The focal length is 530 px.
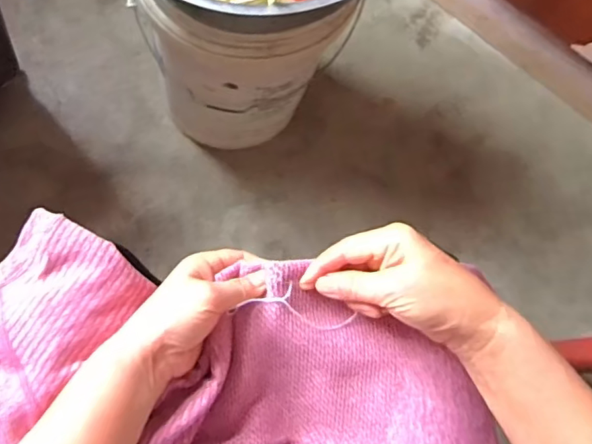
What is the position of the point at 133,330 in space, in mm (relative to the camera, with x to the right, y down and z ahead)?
(-119, 78, 366)

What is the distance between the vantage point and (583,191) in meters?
1.00

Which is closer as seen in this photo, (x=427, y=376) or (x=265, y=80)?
(x=427, y=376)

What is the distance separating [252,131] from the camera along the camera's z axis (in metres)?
0.83

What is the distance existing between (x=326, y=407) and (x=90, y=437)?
18.8 cm

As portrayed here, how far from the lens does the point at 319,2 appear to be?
0.52m

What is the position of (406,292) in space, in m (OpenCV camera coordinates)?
(0.069, 0.047, 0.375)

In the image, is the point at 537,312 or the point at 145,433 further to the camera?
the point at 537,312

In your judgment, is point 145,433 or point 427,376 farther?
point 427,376

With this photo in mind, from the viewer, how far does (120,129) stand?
87.5 centimetres

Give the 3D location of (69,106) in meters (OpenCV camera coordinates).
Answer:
(-0.402, -0.206, 0.868)

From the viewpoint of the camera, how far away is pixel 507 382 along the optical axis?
38.2 centimetres

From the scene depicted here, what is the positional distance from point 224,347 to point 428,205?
60.5cm

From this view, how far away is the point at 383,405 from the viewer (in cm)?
43.1

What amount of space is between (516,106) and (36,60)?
0.88m

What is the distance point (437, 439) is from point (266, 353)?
5.53 inches

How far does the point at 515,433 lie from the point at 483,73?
79.5 cm

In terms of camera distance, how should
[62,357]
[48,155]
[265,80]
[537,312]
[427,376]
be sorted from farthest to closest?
[537,312] → [48,155] → [265,80] → [427,376] → [62,357]

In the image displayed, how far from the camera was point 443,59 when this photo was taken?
1.04 meters

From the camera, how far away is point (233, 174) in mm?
894

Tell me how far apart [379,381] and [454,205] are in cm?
56.1

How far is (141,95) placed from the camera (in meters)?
0.90

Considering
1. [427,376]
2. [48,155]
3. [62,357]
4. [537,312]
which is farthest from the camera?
[537,312]
